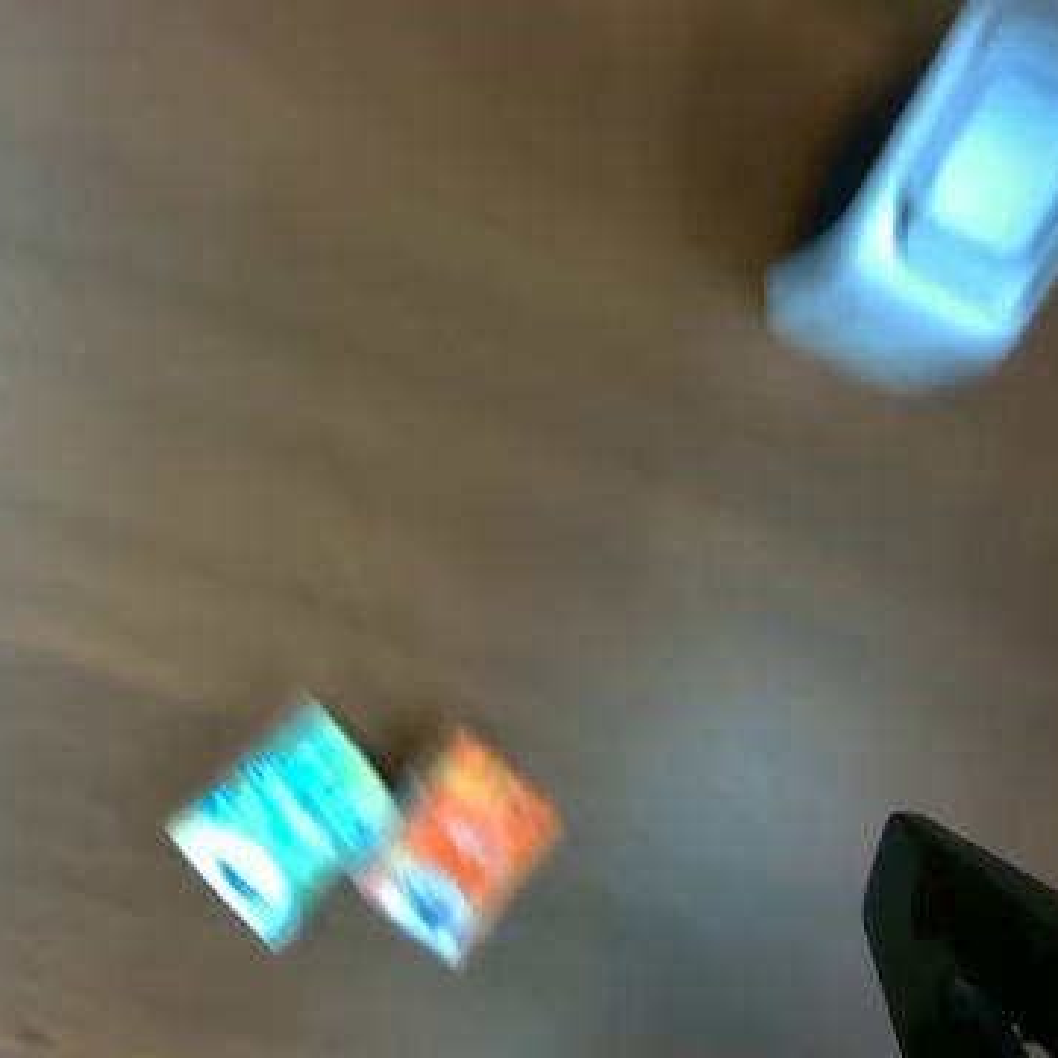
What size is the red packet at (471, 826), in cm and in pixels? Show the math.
Physical span ~ 7.4 cm
Endpoints: (396, 924), (513, 773)
Span in the image = sqrt((513 - 396)**2 + (924 - 773)**2) = 191 px
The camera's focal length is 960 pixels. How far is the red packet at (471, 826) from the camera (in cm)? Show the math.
Distance = focal length * physical span / span in the image = 960 * 7.4 / 191 = 37.2 cm
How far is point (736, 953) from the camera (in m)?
0.438
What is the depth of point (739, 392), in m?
0.424
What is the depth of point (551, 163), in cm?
39.8
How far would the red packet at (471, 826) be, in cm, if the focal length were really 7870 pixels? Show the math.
Distance = focal length * physical span / span in the image = 7870 * 7.4 / 191 = 304.9 cm
